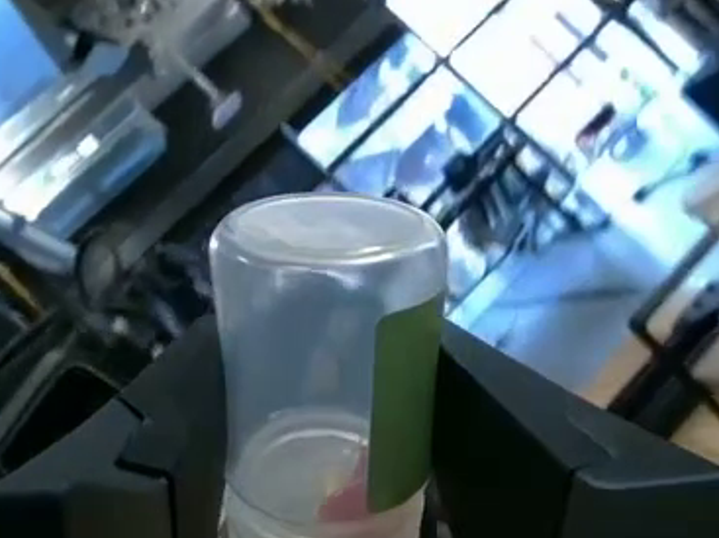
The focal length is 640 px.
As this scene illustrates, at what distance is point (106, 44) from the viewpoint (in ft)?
10.674

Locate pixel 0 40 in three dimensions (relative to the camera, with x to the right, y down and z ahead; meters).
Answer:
(-1.625, -1.042, 2.646)

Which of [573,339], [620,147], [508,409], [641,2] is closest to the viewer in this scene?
[508,409]

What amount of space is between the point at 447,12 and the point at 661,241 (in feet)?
7.427

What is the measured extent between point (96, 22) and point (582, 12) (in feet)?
10.448

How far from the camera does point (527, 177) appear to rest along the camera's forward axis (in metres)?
4.467

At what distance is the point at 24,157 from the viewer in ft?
11.028

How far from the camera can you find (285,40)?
14.906ft

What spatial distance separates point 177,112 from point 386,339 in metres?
4.703

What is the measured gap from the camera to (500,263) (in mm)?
4532

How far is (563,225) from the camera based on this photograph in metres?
4.428

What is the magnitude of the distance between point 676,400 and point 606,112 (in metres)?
4.205

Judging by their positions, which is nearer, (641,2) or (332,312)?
(332,312)

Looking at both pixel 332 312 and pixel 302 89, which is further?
pixel 302 89

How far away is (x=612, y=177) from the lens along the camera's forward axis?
14.273 feet

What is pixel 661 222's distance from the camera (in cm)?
361.9

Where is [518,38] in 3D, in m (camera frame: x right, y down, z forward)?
(1.088, -1.614, 4.515)

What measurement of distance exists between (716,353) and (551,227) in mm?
4307

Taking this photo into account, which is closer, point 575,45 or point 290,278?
point 290,278

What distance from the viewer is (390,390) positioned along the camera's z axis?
88 millimetres

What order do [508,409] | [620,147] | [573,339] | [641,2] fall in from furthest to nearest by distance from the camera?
[620,147]
[641,2]
[573,339]
[508,409]

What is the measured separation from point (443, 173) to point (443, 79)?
0.680 meters

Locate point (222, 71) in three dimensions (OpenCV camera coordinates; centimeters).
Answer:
(-99.9, -143.9, 446.7)
